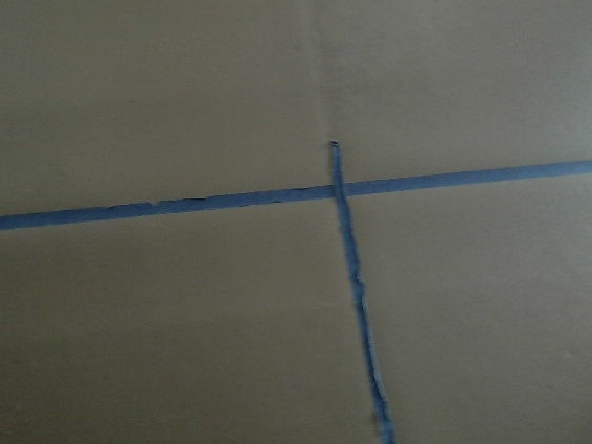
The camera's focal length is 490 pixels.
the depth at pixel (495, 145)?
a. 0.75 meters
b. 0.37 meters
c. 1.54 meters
b
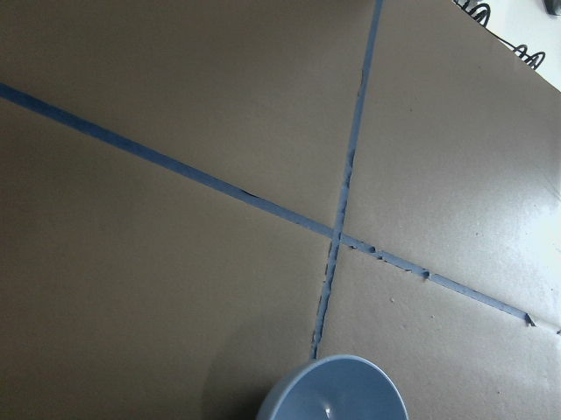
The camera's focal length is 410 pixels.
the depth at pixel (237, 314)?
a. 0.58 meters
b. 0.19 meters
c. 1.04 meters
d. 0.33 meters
d
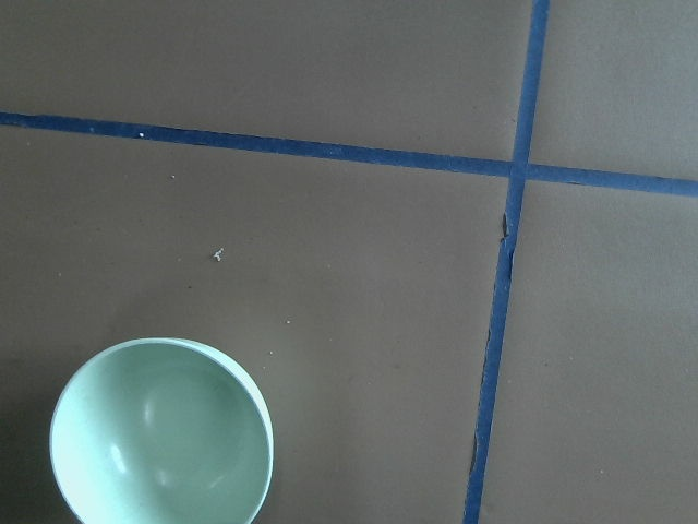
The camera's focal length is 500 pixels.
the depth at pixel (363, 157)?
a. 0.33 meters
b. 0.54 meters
a
